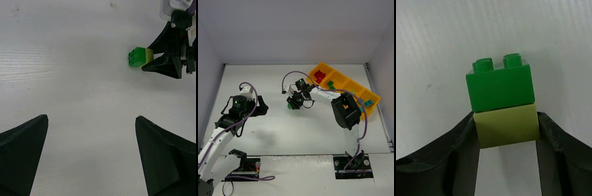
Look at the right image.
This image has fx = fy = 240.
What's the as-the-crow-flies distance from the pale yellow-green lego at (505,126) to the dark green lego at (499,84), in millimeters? The distance is about 21 millimeters.
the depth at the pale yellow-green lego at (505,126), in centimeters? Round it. It's about 12 centimeters away.
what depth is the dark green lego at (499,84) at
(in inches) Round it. The camera is 5 inches from the dark green lego at (499,84).
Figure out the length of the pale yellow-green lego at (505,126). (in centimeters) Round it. 3 centimeters or so.
